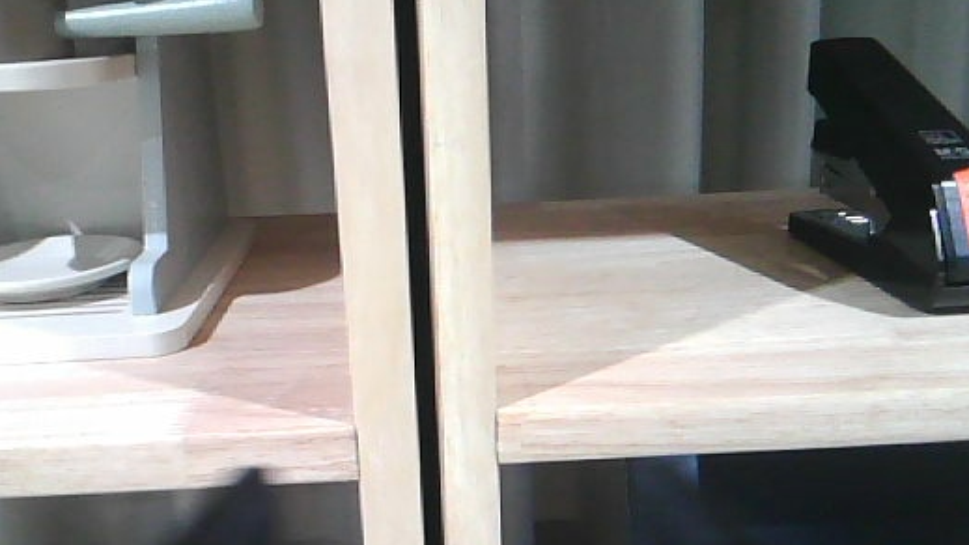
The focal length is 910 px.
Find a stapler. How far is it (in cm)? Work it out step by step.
Pixel: (919, 198)
Endpoints: (863, 274), (952, 114)
Apparent span = sqrt((952 - 863)^2 + (274 - 114)^2) = 183 px
Physical span: about 7.0 cm
Depth = focal length * physical span / apparent span = 910 * 7.0 / 183 = 34.8 cm
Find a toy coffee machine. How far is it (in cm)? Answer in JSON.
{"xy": [47, 114], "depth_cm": 42.2}
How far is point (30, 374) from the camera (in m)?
0.317
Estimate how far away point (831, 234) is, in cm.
40.1
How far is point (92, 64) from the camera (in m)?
0.341
